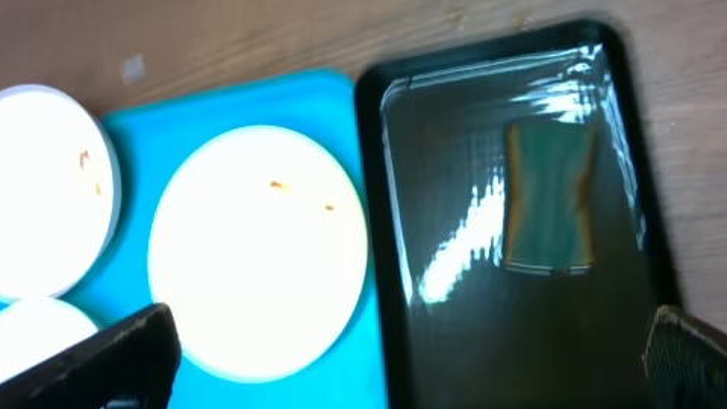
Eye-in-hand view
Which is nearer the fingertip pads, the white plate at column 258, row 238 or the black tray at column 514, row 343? The black tray is closer.
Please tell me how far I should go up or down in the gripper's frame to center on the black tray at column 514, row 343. The gripper's vertical error to the black tray at column 514, row 343, expressed in its own frame, is 185 mm down.
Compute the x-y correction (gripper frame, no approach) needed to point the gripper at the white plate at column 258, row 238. The gripper should go 124 mm to the left and 155 mm down.
